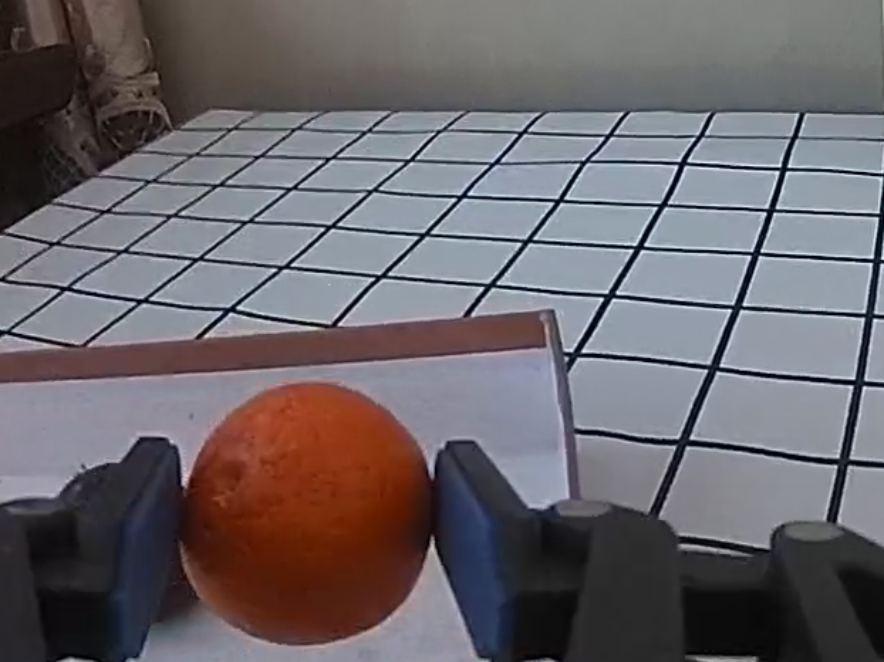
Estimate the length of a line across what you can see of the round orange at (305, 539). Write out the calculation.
Real size: about 3.5 cm
Endpoints: (305, 381), (305, 645)
Apparent size = 645 - 381 = 264 px
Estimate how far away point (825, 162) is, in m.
0.43
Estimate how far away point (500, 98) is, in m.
0.61
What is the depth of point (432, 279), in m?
0.41
